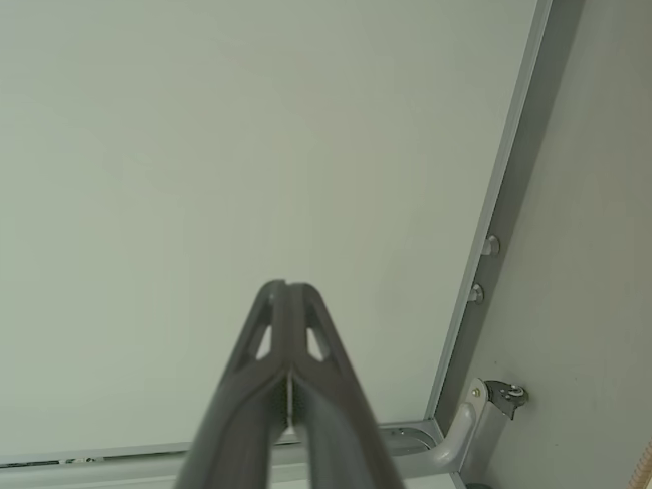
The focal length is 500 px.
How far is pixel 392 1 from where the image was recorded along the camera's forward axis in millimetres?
588

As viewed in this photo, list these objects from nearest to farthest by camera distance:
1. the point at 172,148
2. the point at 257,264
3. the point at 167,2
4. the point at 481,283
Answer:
the point at 167,2 < the point at 172,148 < the point at 257,264 < the point at 481,283

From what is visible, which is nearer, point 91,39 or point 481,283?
point 91,39

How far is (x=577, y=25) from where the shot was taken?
2.125ft

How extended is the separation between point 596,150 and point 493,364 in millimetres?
405

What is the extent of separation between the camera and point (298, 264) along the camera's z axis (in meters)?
0.747

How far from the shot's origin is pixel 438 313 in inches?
33.17

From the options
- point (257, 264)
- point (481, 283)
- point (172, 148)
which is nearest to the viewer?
point (172, 148)

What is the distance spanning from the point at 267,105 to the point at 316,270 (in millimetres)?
262

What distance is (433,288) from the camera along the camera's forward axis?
814 millimetres

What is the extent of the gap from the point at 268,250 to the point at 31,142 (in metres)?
0.347

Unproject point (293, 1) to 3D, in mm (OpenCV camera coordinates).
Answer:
(-37, -280, 570)

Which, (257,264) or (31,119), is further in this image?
(257,264)

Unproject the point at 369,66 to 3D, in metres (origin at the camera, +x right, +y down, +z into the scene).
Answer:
(0.053, -0.220, 0.622)

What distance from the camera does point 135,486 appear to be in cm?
78.0

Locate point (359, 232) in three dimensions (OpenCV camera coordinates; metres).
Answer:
(0.048, -0.017, 0.738)

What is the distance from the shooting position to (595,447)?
0.642 meters

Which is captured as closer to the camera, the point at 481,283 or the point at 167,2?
the point at 167,2

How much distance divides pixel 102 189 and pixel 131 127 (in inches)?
3.75

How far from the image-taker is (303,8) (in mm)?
575

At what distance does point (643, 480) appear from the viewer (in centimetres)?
40.3

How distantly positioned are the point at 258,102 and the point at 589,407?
0.570 meters

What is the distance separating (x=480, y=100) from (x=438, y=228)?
0.620ft
